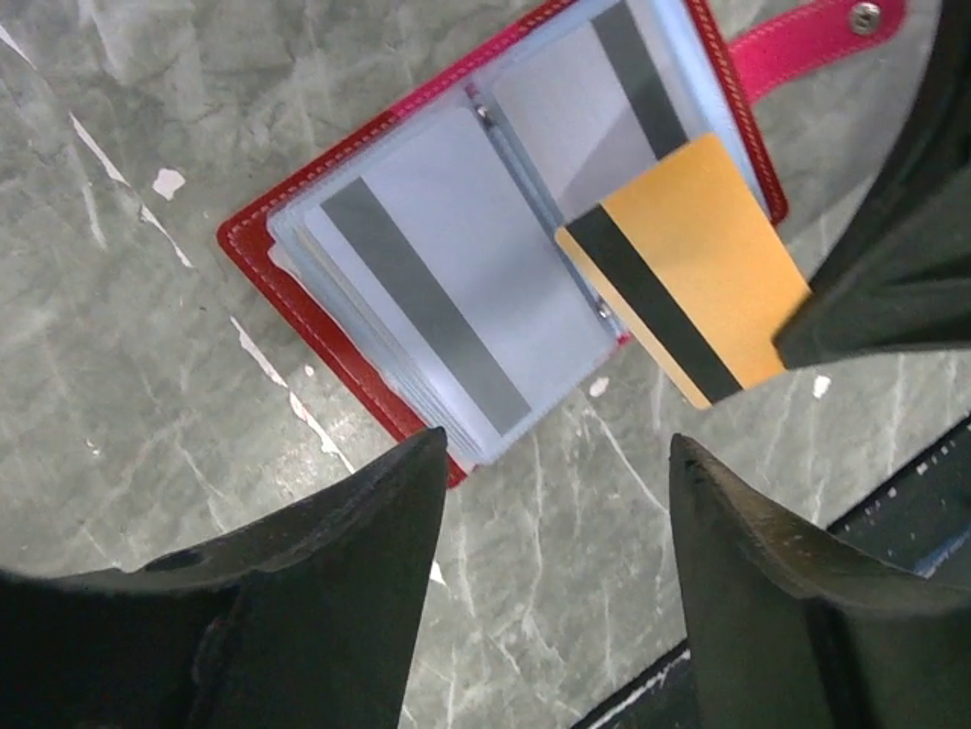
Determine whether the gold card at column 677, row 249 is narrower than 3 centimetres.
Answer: No.
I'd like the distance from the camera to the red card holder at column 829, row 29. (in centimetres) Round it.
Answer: Approx. 21 centimetres.
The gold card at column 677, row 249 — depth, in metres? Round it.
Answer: Approx. 0.19 metres.
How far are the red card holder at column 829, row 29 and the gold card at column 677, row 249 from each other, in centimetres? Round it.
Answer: Approx. 10 centimetres.
